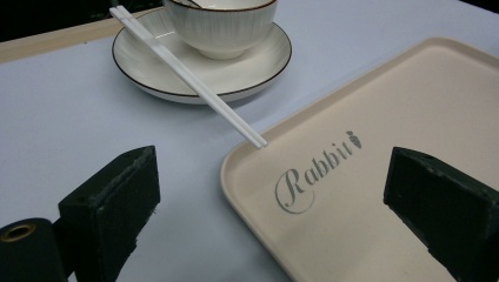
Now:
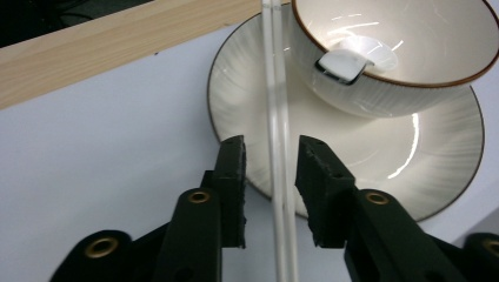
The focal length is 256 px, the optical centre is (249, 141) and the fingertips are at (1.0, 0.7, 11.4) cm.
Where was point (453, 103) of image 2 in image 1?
[273, 38]
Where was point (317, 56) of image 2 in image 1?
[184, 11]
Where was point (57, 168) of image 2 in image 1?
out of view
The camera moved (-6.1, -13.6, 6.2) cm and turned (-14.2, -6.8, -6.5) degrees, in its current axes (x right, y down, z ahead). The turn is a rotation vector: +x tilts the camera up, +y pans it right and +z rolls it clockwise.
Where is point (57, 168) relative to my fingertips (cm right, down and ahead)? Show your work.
Match in image 1: out of view, so can't triangulate
Depth ≈ 17.7 cm
Right of the camera ≈ -13.5 cm
Down from the camera ≈ 1.9 cm
Offset = (right, down, depth) − fingertips = (-13.5, 1.9, 17.7) − (1.0, 0.7, 11.4) = (-14.5, 1.2, 6.3) cm
Between the fingers? no
